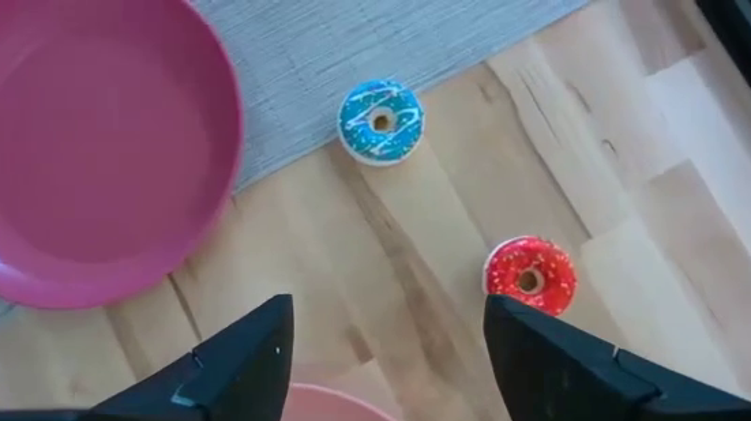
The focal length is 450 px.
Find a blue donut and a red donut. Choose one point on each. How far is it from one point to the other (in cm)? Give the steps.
Blue donut: at (380, 121), depth ≈ 24.9 cm
Red donut: at (529, 274), depth ≈ 23.2 cm
Difference in the image plane ≈ 11.5 cm
Depth difference = 24.9 − 23.2 = 1.7 cm
Total distance = √(difference in the image plane² + depth difference²) = √(11.5² + 1.7²) = 11.6 cm
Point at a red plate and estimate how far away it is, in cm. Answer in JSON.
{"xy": [81, 101], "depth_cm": 27.0}
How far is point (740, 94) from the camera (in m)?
0.258
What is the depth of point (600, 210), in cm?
25.7
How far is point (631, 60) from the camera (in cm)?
26.6
